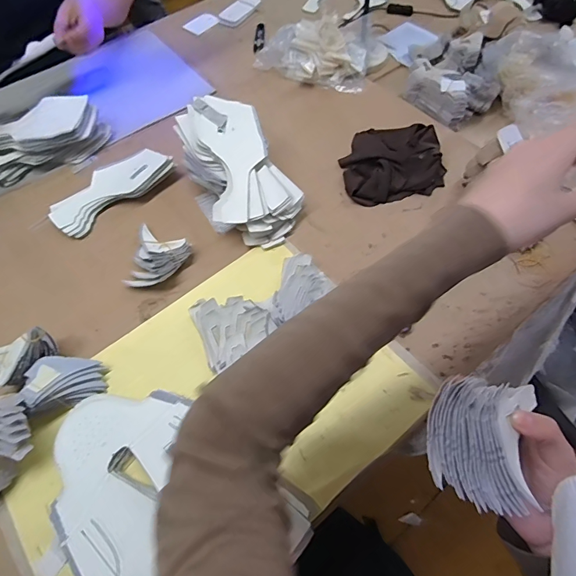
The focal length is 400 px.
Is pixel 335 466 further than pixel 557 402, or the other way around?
pixel 557 402

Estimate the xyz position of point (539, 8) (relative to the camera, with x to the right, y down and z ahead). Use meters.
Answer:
(0.576, -0.640, 0.905)

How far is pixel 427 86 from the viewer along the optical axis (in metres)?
0.707

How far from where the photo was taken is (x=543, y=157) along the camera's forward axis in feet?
0.886

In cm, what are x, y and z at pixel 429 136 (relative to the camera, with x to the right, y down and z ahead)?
(22.3, -24.0, 62.5)

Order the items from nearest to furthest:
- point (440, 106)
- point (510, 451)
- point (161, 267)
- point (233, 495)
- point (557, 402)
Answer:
point (233, 495)
point (510, 451)
point (161, 267)
point (440, 106)
point (557, 402)

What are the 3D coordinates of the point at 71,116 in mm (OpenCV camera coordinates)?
(-348, -276, 636)

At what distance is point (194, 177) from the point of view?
1.918ft

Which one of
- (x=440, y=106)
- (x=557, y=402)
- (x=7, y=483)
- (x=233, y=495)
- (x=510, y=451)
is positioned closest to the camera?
(x=233, y=495)

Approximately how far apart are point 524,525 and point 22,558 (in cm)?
47.4

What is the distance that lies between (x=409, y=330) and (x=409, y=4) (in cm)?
84.8

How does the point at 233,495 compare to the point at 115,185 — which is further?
the point at 115,185

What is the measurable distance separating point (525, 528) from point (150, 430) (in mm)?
363

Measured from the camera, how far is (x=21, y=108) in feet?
2.449

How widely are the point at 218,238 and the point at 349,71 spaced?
425 millimetres

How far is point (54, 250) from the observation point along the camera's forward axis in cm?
58.5

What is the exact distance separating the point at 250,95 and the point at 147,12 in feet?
3.610

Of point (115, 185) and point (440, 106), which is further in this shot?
point (440, 106)

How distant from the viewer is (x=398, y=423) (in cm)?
45.3

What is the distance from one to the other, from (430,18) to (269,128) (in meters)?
0.528

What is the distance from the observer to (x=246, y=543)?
199mm

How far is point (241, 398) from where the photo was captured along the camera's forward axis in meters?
0.253

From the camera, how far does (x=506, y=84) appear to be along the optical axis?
714mm
